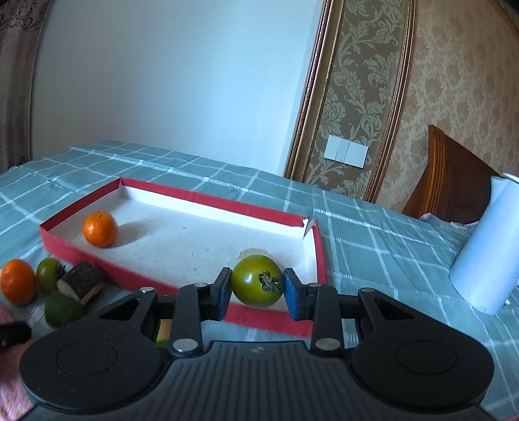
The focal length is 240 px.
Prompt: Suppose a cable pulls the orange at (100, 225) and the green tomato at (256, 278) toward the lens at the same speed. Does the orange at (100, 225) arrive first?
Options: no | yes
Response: no

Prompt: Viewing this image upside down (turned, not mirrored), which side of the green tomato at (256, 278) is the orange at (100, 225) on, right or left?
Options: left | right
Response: right

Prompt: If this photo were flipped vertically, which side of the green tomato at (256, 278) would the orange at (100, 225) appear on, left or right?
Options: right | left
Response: left

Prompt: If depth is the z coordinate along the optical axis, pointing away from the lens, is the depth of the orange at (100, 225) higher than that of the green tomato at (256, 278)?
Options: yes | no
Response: yes

